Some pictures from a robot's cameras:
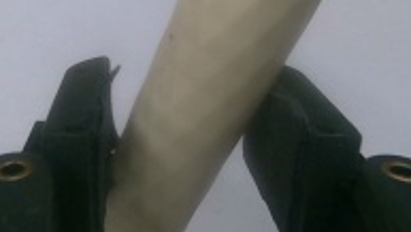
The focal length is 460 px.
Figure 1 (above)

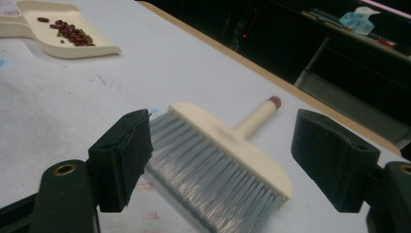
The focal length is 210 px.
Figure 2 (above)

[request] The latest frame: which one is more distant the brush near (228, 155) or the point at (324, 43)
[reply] The point at (324, 43), it's more distant.
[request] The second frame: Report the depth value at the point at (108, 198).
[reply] Depth: 68 millimeters.
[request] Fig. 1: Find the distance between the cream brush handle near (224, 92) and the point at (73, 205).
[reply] About 32 millimeters apart.
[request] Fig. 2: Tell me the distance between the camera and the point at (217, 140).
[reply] The camera is 223 millimeters from the point at (217, 140).
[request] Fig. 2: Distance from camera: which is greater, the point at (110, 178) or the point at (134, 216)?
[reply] I think the point at (134, 216).
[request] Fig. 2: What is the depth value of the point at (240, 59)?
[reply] About 543 millimeters.
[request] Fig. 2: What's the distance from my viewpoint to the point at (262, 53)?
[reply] 1877 millimeters from the camera.
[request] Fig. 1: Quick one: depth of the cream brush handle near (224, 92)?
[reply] The depth is 82 millimeters.
